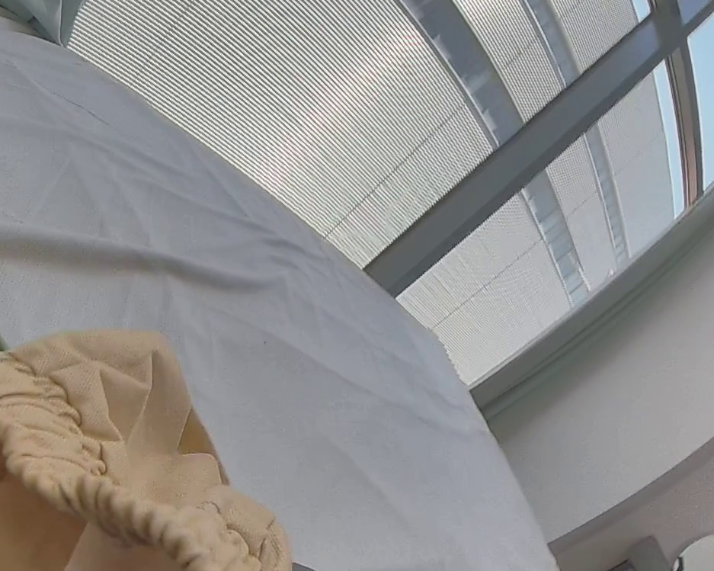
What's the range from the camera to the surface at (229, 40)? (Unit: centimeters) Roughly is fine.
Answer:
The camera is 90 centimeters from the surface at (229, 40).
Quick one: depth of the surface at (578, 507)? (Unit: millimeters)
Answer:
Maybe 1643 millimeters.
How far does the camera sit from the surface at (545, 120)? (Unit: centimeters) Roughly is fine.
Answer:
Depth: 141 centimeters.
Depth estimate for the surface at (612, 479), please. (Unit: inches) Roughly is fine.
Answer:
64 inches or so.
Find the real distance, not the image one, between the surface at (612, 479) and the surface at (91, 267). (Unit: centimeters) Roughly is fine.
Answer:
About 219 centimeters, straight-line.
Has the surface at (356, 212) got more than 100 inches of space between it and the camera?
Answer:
No.
